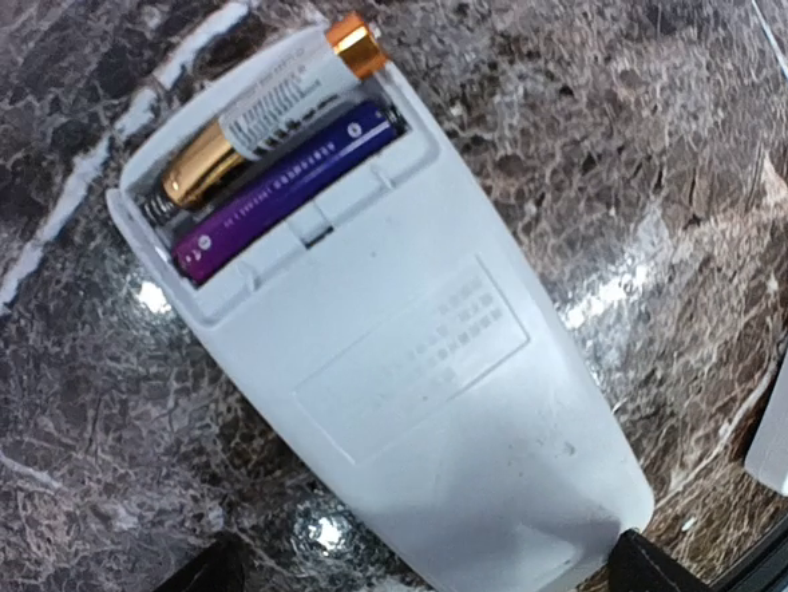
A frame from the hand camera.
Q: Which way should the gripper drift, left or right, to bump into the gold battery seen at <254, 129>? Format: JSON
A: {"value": "left"}
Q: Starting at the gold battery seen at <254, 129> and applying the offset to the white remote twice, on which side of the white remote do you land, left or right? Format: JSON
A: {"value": "right"}
